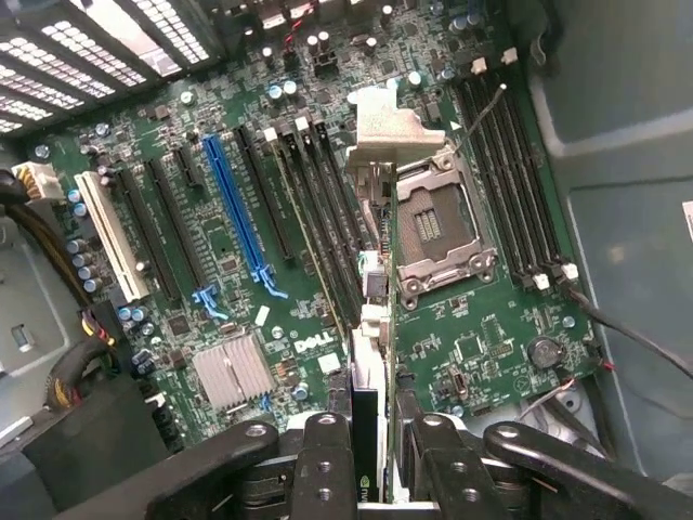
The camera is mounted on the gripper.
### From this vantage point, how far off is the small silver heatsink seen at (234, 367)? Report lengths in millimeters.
roughly 284 millimeters

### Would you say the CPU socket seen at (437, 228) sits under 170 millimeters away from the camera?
no

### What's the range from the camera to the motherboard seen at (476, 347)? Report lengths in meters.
roughly 0.301 meters

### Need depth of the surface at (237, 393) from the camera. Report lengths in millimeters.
roughly 289 millimeters

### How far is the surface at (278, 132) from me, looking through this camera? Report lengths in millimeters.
roughly 266 millimeters

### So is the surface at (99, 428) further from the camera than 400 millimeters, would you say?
no

